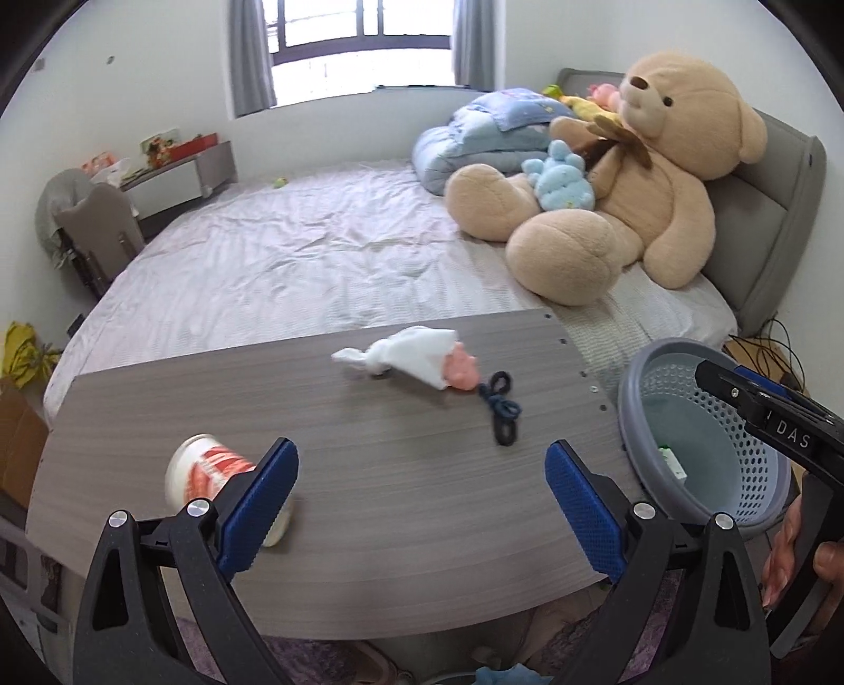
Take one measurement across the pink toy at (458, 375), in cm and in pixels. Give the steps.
Actual size ≈ 3.5 cm
Edges: (450, 387), (472, 356)
Size in the image = √((472 − 450)² + (387 − 356)²) = 38 px
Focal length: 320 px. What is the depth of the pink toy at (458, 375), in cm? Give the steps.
Depth = focal length × actual size ÷ size in the image = 320 × 3.5 ÷ 38 = 29.5 cm
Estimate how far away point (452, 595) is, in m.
0.18
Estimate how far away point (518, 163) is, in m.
0.91
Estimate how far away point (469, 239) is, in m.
0.76
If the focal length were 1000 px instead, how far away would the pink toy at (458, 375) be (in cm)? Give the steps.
Depth = focal length × actual size ÷ size in the image = 1000 × 3.5 ÷ 38 = 92.1 cm
